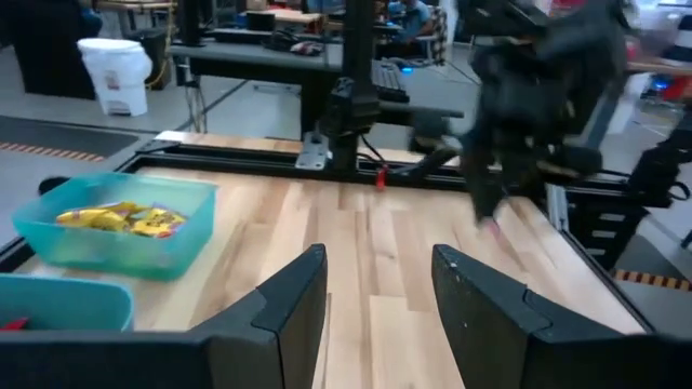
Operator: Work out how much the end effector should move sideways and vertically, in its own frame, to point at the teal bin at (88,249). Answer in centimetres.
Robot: 29.8 to the left; 12.8 down
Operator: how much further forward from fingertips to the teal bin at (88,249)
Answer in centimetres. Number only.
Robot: 24.2
